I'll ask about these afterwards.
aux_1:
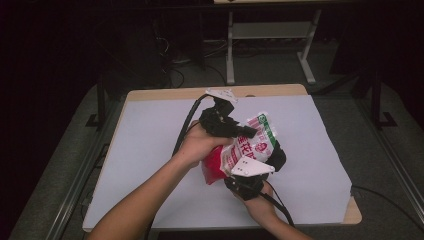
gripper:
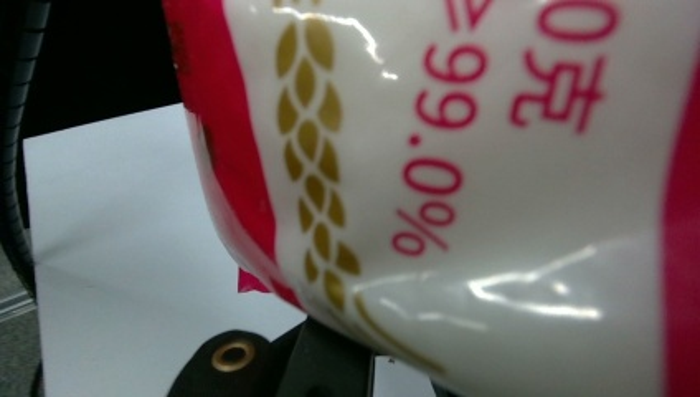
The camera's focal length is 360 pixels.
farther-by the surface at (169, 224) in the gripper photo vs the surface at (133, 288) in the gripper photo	0.04 metres
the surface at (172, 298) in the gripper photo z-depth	0.21 metres
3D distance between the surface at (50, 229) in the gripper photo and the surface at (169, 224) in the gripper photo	0.08 metres
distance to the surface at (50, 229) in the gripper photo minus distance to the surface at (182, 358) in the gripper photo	0.07 metres
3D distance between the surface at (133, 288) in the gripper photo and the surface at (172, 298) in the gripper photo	0.03 metres
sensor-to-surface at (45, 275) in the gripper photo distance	0.22 metres
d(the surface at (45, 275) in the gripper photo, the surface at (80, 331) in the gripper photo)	0.06 metres
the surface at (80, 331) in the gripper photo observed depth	0.19 metres
